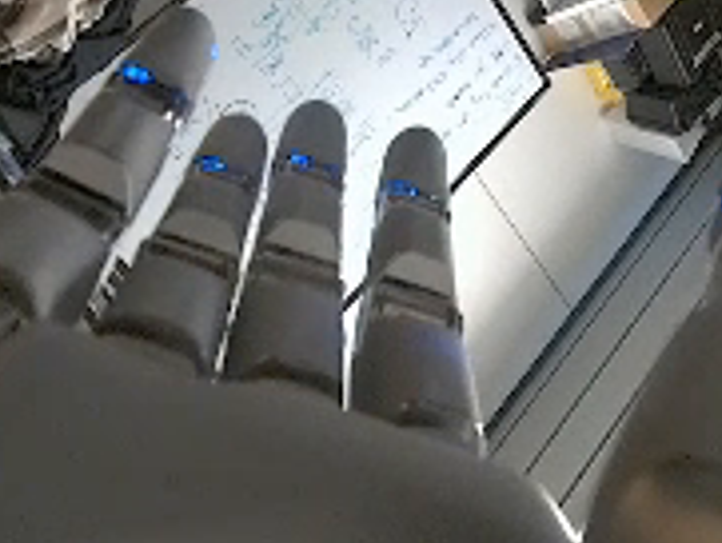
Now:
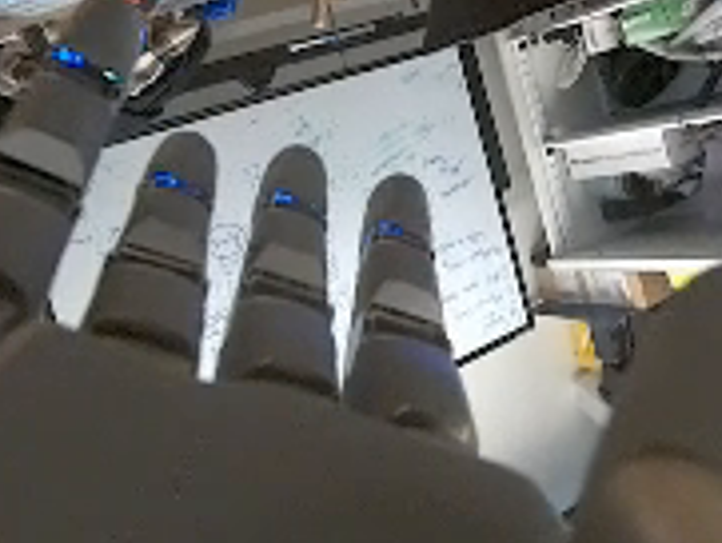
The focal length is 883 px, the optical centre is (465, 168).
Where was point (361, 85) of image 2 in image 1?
out of view
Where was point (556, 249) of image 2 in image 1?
[548, 2]
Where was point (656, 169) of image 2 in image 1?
out of view
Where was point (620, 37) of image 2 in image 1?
out of view
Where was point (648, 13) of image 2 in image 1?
out of view
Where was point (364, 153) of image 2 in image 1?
out of view
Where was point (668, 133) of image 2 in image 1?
out of view
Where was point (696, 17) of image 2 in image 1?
out of view
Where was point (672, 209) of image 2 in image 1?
out of view
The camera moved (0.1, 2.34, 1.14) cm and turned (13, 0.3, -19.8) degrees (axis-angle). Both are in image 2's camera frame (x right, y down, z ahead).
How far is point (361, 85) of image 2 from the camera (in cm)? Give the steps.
Same point in image 1: out of view, so can't triangulate
Depth by eye ≈ 234.0 cm
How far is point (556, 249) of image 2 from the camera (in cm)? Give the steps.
Same point in image 1: (548, 2)
Lens distortion: small, but non-square pixels can throw off triangulation
Depth by eye ≈ 268.3 cm
